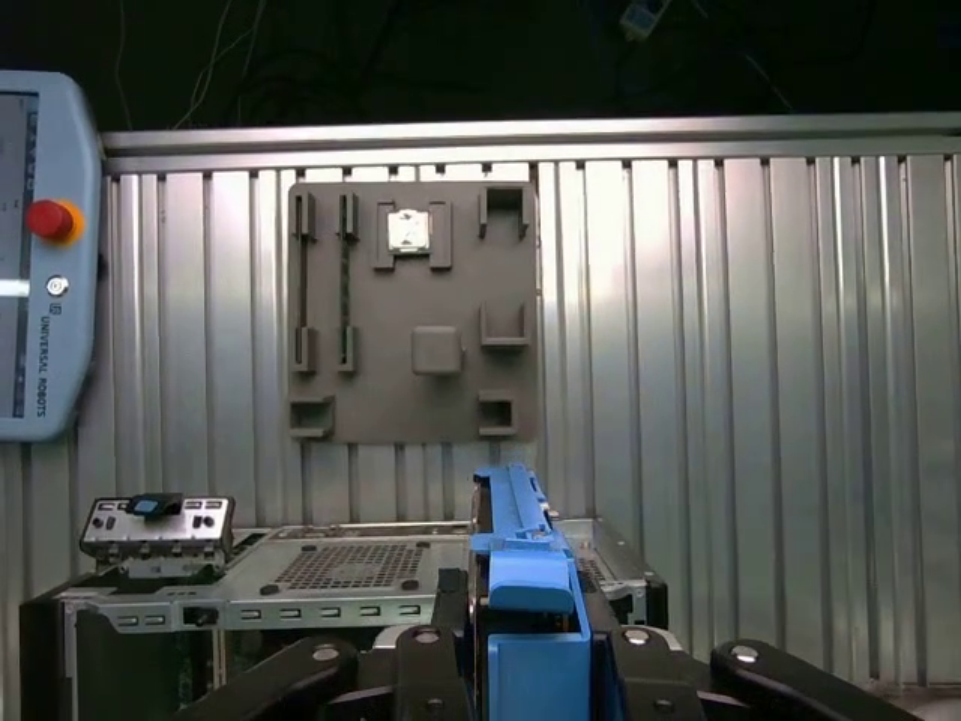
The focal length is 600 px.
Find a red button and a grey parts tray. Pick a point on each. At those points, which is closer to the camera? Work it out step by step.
Red button: pixel (48, 218), depth ≈ 44.5 cm
Grey parts tray: pixel (412, 286), depth ≈ 49.0 cm
Compare the depths: 44.5 < 49.0
Answer: red button
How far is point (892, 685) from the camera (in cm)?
49.4
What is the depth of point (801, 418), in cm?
49.9
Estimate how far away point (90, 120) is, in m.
0.48
